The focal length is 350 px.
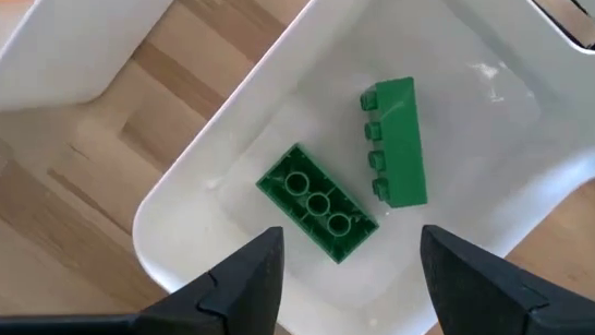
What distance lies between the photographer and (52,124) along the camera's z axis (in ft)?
0.760

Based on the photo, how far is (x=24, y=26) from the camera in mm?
138

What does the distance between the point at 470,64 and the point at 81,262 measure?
0.275m

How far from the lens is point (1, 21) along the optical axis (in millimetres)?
224

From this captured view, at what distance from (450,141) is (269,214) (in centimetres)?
12.0

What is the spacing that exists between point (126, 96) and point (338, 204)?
0.145 metres

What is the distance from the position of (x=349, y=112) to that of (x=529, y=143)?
10.9 cm

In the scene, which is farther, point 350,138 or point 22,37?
point 350,138

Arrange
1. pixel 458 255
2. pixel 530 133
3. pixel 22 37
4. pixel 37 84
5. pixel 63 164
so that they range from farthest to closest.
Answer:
pixel 63 164 → pixel 530 133 → pixel 37 84 → pixel 22 37 → pixel 458 255

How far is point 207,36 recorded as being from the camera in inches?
8.50

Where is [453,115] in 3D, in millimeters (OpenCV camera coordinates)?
(93, -31, 205)

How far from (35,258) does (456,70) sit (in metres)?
0.293

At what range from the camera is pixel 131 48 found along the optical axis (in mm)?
214

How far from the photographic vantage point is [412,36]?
20.2 centimetres

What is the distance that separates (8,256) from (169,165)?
0.415ft

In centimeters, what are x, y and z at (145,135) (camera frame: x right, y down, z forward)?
(-9.4, -2.0, 22.8)

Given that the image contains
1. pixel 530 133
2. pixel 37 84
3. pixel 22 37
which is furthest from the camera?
pixel 530 133

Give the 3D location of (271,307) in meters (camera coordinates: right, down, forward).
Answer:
(-0.006, 0.035, 0.089)

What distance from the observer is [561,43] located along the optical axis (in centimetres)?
15.3

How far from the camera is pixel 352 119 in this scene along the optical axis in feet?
0.693

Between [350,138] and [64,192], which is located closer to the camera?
[350,138]

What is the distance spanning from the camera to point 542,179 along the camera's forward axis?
17.7 centimetres
